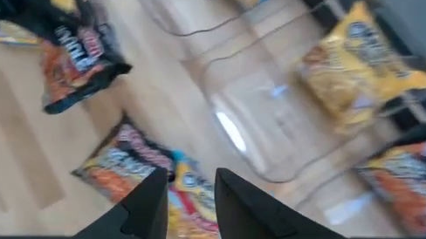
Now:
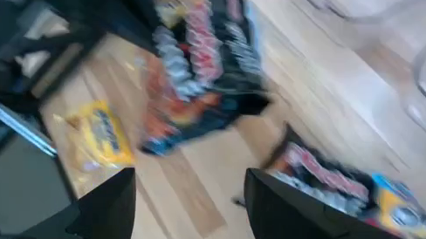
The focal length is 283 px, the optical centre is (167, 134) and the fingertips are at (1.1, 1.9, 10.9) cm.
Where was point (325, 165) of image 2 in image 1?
[147, 143]
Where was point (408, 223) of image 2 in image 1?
[191, 185]
